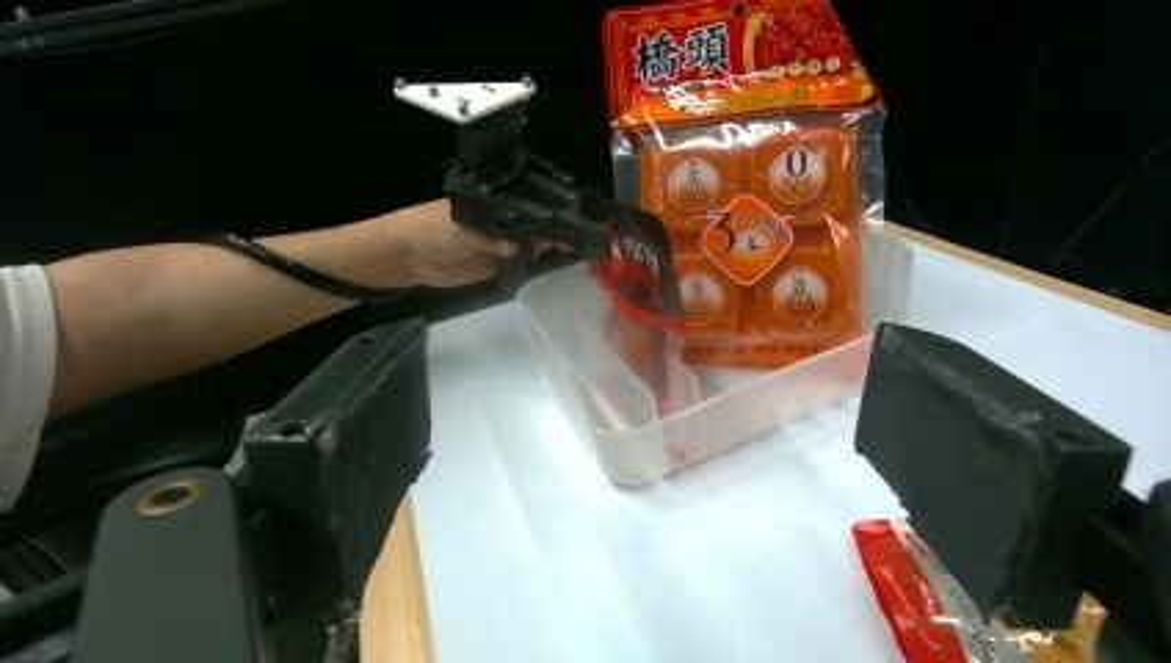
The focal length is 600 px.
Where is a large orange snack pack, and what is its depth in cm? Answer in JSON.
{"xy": [747, 103], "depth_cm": 40.8}
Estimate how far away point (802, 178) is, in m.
0.396
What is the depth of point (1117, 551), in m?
0.060
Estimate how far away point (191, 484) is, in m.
0.062
